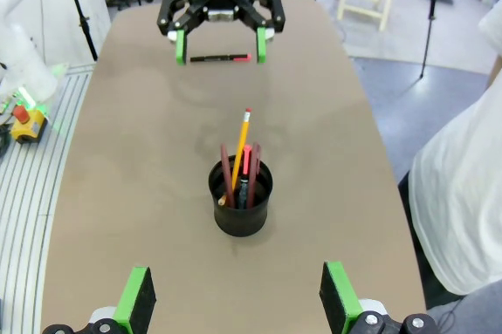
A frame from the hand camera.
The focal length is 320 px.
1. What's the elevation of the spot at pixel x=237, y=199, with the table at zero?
2.2 in.
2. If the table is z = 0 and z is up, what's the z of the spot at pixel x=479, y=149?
4.7 in.
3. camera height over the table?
17.8 in.
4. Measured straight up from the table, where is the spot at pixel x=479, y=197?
2.9 in.
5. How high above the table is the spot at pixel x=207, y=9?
9.9 in.
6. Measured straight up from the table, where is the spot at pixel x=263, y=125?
0.0 in.
